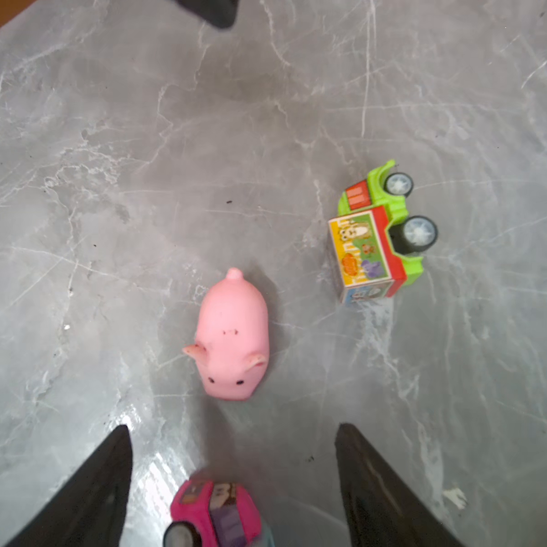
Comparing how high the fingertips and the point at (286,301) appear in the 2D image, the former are lower.
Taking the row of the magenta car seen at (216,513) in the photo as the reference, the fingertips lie above it.
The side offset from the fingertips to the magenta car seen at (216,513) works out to 0.2 inches to the left.
